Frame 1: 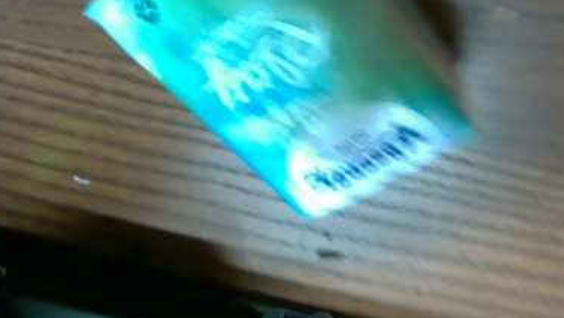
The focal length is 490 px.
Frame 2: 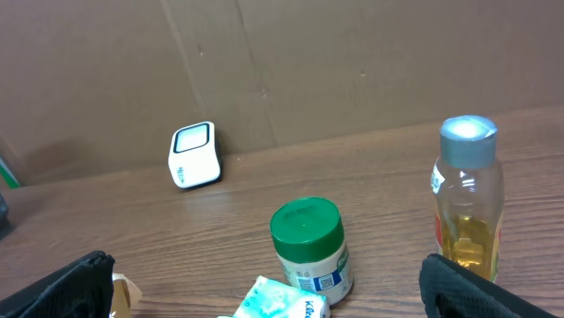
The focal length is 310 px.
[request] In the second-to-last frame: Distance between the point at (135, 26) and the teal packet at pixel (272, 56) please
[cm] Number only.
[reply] 3
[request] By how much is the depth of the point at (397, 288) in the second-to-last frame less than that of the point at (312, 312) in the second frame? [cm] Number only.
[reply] 8
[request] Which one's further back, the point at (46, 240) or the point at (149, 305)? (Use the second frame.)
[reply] point at (46, 240)
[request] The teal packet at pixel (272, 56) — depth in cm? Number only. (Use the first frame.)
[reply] 10
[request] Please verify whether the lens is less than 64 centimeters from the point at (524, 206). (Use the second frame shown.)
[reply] yes
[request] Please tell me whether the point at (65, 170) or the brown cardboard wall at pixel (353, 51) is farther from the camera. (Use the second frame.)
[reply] point at (65, 170)
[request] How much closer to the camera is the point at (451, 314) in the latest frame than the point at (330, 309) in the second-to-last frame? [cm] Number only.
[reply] 10
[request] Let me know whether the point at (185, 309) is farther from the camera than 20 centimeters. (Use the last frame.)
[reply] yes
